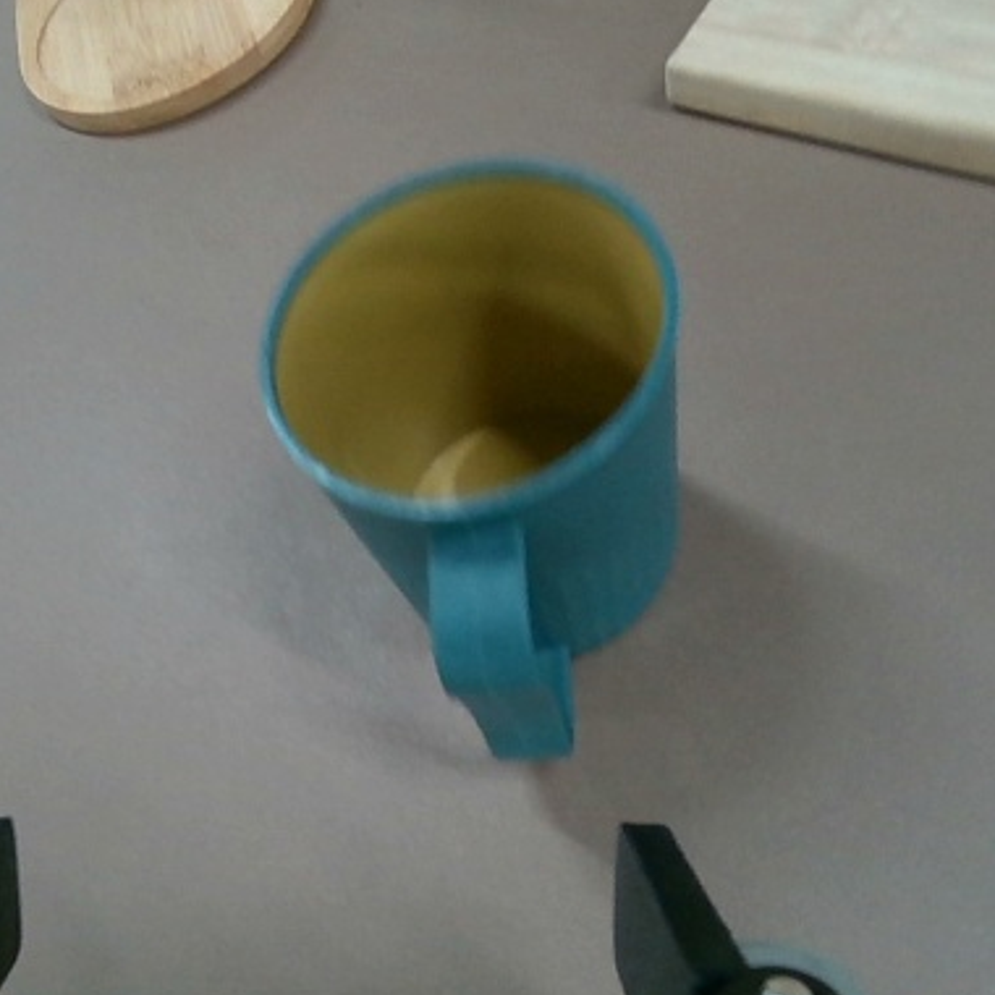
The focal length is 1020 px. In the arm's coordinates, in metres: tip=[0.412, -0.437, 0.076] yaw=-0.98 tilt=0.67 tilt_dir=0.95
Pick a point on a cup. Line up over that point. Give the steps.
Cup: pixel (488, 449)
Going straight down, the gripper lands at: (436, 944)
Offset right in the picture ≈ 0.023 m
Offset up in the picture ≈ 0.127 m
Picture right, in the arm's axes = (cos(yaw), sin(yaw)) = (cos(-0.98), sin(-0.98)) = (0.557, -0.830)
Picture up, in the arm's axes = (-sin(yaw), cos(yaw)) = (0.830, 0.557)
Move = offset right × picture right + offset up × picture up = 0.023 × (0.557, -0.830) + 0.127 × (0.830, 0.557) = (0.118, 0.052) m
Target = tip + move = (0.412, -0.437) + (0.118, 0.052) = (0.530, -0.385) m
Distance to move = √(0.118² + 0.052²) = 0.129 m
Lined up before the move (within 0.02 m)? 0.129 ≥ 0.02, so no
